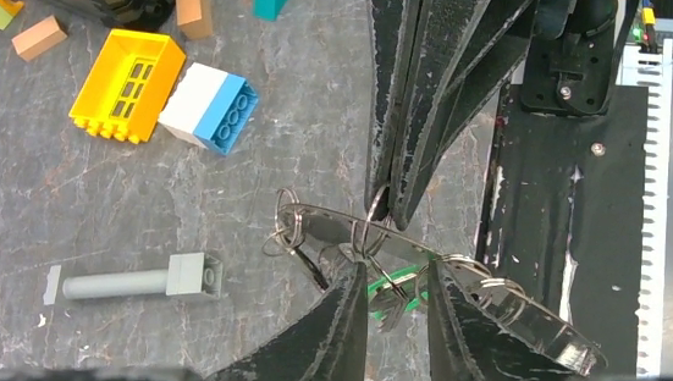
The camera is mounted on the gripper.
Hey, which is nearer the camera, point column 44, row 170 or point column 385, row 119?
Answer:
Point column 385, row 119
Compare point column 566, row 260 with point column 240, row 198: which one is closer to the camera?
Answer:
Point column 566, row 260
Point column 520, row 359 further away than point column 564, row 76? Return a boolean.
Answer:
False
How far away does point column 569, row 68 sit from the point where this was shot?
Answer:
0.413 m
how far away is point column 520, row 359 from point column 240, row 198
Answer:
0.404 m
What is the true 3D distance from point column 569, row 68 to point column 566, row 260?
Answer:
0.159 m
